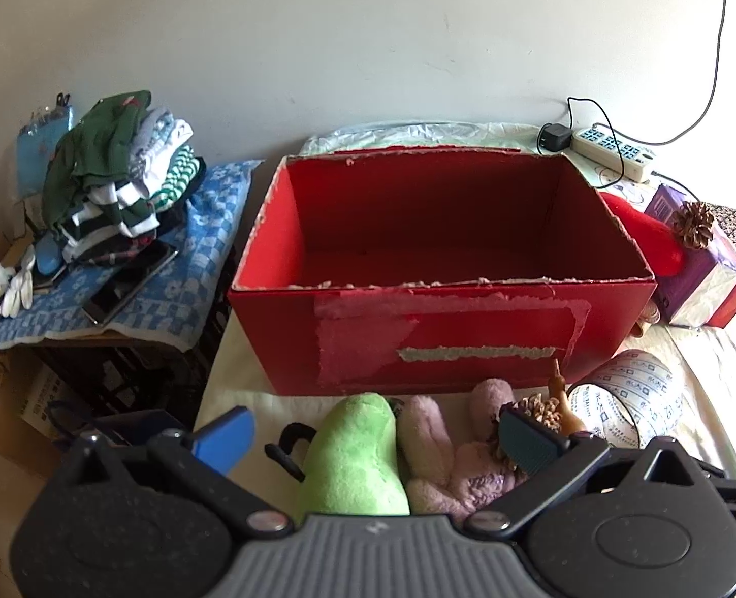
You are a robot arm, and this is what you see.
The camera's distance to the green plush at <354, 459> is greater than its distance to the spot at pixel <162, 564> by 168 mm.
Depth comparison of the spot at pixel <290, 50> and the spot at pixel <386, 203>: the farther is the spot at pixel <290, 50>.
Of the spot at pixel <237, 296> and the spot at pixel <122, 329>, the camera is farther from the spot at pixel <122, 329>.
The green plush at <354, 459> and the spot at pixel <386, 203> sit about 258 mm from each other.
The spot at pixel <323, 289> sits 216 mm from the camera.
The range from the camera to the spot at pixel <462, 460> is 225 mm.
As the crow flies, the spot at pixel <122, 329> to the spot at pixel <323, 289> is 342 mm.
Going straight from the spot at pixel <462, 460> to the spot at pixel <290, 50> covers 690 mm.
